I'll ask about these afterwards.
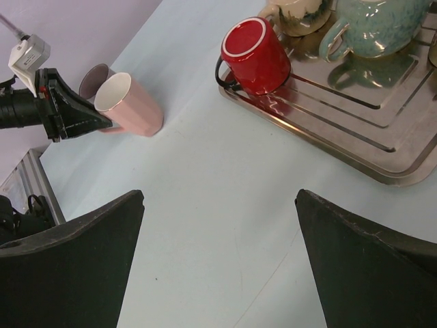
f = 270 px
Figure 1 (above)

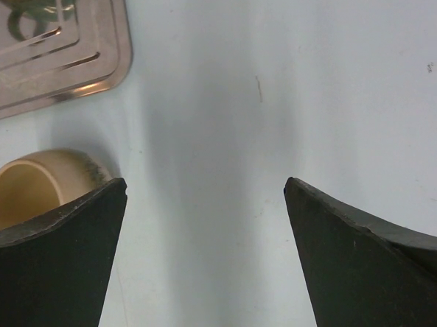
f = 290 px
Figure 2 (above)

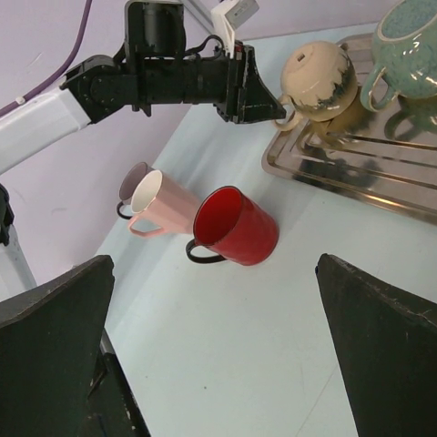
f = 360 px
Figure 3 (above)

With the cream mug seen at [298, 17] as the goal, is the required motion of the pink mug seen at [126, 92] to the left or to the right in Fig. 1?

right

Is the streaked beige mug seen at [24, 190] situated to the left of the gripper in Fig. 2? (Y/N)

Y

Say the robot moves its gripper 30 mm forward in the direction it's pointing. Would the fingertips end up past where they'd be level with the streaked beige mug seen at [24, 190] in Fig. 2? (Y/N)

N

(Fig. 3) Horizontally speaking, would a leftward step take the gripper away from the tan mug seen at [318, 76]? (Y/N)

Y

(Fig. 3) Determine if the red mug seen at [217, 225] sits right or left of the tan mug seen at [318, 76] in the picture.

left

